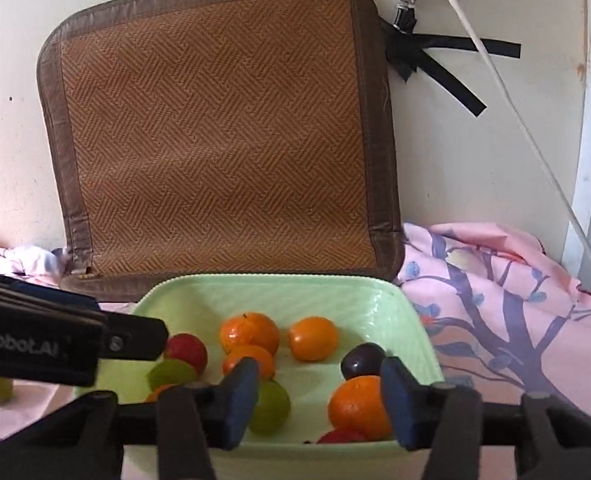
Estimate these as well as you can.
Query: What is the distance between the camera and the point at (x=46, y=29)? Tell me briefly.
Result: Looks like 40.7 cm.
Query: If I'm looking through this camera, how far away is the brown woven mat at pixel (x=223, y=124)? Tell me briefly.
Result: About 43.4 cm from the camera.
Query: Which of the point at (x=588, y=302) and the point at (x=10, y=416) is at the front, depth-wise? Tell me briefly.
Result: The point at (x=10, y=416) is nearer.
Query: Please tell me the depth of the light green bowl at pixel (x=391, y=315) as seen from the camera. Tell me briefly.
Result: Depth: 27.2 cm.
